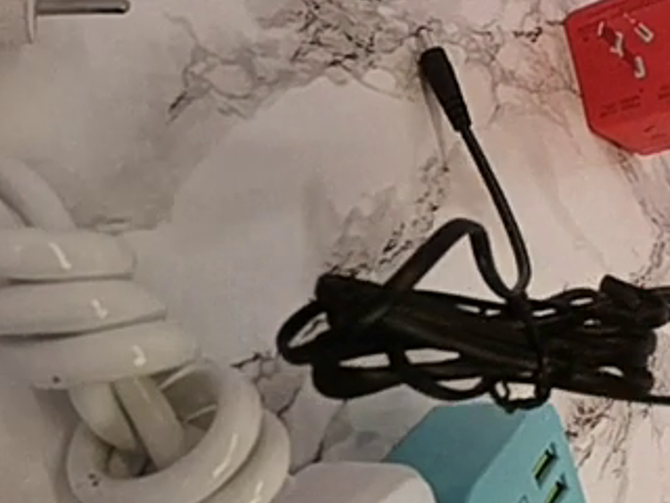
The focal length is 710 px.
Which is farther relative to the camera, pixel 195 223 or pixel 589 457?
pixel 589 457

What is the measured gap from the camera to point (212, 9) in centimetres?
15.6

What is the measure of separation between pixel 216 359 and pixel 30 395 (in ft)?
0.129

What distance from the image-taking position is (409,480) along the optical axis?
12.3 cm

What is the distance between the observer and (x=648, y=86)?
0.914ft

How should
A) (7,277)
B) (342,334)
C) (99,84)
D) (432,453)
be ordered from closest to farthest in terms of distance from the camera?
(7,277)
(342,334)
(99,84)
(432,453)

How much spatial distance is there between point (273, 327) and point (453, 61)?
0.403 feet

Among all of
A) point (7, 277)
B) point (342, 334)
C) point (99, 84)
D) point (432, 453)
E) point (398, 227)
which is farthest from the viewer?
point (398, 227)

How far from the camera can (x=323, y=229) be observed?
165mm

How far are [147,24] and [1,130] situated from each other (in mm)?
43

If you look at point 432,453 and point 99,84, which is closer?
point 99,84

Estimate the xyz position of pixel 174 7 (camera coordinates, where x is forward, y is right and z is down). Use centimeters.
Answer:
(14.9, -3.4, -5.5)

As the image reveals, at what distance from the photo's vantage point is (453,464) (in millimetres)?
148

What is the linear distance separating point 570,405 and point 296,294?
0.426 feet

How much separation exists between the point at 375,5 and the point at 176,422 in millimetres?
146

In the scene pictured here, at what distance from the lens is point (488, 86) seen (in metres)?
0.240

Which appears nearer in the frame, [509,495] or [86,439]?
[86,439]

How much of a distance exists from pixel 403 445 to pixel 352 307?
71 mm

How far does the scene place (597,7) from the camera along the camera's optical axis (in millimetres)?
296

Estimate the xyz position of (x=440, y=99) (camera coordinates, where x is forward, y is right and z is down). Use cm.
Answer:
(21.2, 3.2, -4.6)

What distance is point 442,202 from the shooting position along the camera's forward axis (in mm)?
202

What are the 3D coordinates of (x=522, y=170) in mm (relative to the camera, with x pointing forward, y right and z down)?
(243, 66, -29)

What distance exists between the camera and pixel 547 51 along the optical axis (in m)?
0.287
